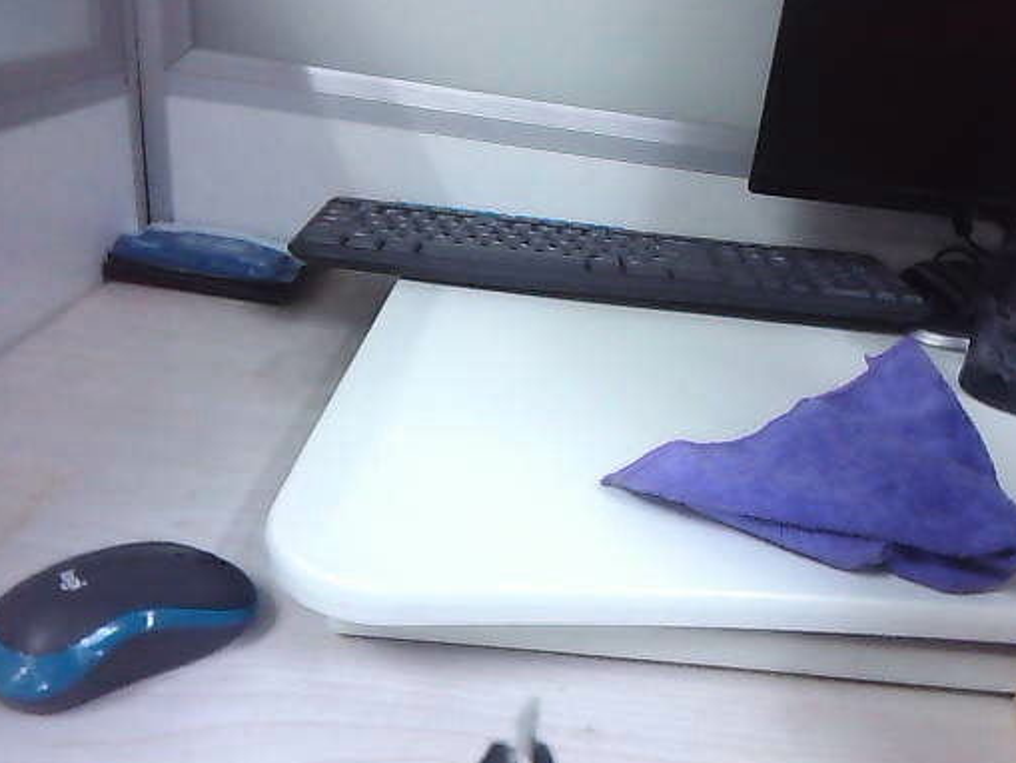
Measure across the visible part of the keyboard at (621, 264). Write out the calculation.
Physical size ≈ 43.0 cm
Edge pixels: (302, 229), (923, 298)
Apparent size = √((923 - 302)² + (298 - 229)²) = 625 px
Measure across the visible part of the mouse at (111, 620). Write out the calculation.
Physical size ≈ 5.1 cm
Edge pixels: (86, 554), (135, 680)
Apparent size = √((135 - 86)² + (680 - 554)²) = 135 px
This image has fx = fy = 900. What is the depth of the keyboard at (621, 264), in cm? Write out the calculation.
Distance = focal length × physical size / apparent size = 900 × 43.0 / 625 = 61.9 cm
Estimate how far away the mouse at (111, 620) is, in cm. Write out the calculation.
Distance = focal length × physical size / apparent size = 900 × 5.1 / 135 = 34.0 cm
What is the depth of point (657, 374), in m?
0.522
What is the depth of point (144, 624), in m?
0.324
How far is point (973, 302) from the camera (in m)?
0.645
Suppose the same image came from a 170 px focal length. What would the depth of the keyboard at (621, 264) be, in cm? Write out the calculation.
Distance = focal length × physical size / apparent size = 170 × 43.0 / 625 = 11.7 cm
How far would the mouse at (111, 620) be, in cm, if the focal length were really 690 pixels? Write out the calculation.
Distance = focal length × physical size / apparent size = 690 × 5.1 / 135 = 26.1 cm
